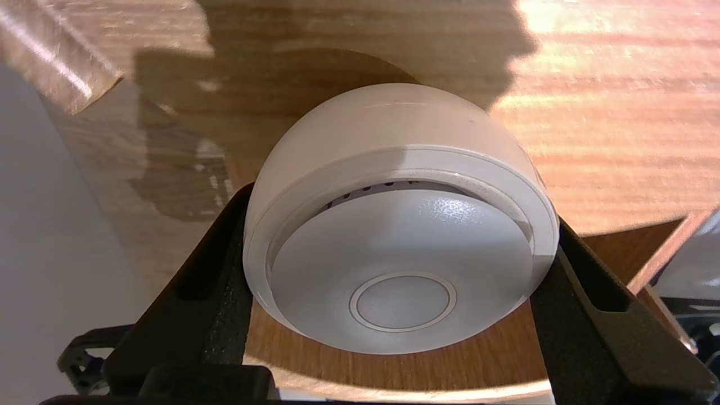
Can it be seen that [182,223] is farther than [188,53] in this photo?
Yes

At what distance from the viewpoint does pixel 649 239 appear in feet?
0.784

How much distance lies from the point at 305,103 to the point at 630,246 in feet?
0.838

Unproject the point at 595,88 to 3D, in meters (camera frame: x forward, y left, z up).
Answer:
(0.119, -0.078, 0.038)

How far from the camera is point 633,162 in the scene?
142 millimetres

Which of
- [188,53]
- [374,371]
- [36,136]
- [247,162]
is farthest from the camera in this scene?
[36,136]

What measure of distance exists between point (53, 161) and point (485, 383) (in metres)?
0.974

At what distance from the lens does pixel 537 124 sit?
12.7 cm

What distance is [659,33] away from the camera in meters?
0.110

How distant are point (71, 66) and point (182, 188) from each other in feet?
3.078

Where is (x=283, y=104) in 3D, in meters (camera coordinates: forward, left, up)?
(0.117, 0.024, 0.032)

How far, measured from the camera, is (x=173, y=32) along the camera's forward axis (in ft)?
0.330

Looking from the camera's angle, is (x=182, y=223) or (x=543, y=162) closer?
(x=543, y=162)

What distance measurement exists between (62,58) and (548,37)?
5.43 inches

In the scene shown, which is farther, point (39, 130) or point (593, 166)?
point (39, 130)

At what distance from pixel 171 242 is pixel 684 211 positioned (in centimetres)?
112.8

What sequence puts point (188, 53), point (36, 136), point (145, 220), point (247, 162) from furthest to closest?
point (145, 220), point (36, 136), point (247, 162), point (188, 53)

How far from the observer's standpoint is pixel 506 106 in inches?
4.76

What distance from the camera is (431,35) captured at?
0.342ft

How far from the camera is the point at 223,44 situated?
10.3 centimetres

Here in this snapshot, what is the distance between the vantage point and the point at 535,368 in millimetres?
289

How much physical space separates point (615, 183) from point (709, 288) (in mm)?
558

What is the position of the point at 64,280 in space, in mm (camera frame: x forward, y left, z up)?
(833, 675, -176)
